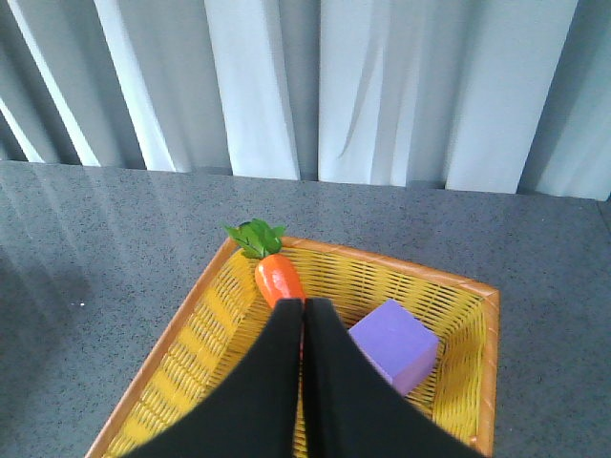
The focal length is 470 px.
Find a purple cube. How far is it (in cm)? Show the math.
Pixel: (397, 343)
Edges: (368, 315), (427, 374)
Size in pixels = sqrt((427 - 368)^2 + (374 - 315)^2) = 83 px
True size ≈ 7.9 cm
Distance = focal length * true size / size in pixels = 470 * 7.9 / 83 = 44.7 cm
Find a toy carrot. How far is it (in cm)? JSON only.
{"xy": [277, 277], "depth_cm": 47.9}
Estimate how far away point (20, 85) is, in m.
0.66
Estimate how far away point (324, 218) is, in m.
0.64
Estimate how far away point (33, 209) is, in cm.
66.6
